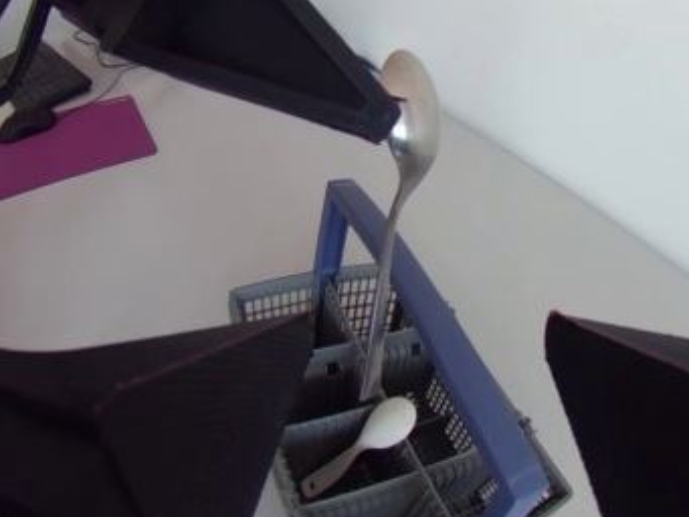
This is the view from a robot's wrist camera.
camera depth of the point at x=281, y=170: 661 millimetres.
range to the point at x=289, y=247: 540 millimetres.
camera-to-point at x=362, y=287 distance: 363 millimetres.
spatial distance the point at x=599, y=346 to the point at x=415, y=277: 132 millimetres.
